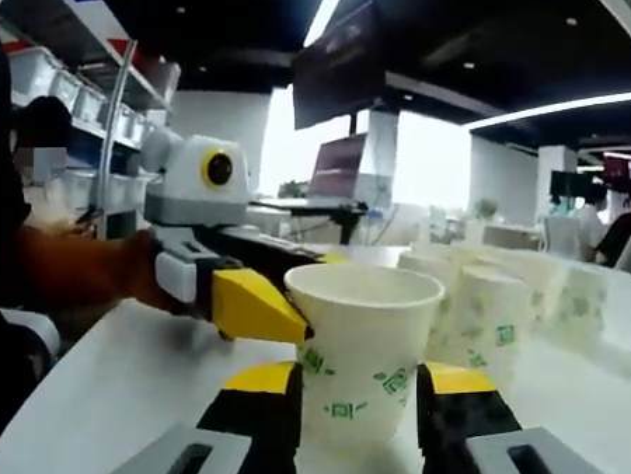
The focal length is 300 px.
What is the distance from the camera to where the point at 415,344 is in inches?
4.47

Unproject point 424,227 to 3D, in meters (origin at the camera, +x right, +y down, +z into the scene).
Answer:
(1.840, -0.154, 4.812)

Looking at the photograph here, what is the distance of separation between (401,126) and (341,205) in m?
4.792

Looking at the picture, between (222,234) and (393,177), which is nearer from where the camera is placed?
(222,234)

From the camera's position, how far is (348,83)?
876mm

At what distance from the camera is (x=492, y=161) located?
201.81 inches

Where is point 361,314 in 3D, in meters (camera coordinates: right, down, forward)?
(0.016, 0.029, 0.107)

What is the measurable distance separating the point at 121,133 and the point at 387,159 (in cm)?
427.6

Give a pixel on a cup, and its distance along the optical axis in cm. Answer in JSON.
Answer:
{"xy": [362, 354], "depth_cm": 10.9}

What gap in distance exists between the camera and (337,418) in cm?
11.9

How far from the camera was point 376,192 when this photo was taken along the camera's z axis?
5.020m

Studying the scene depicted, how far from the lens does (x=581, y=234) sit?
1657 millimetres

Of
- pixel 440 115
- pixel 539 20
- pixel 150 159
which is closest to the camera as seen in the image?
pixel 150 159

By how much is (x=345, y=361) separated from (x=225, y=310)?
0.204 ft

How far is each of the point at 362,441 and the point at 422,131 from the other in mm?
5751

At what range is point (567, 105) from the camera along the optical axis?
288.5 centimetres

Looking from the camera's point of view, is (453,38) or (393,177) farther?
(393,177)

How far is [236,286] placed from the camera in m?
0.130
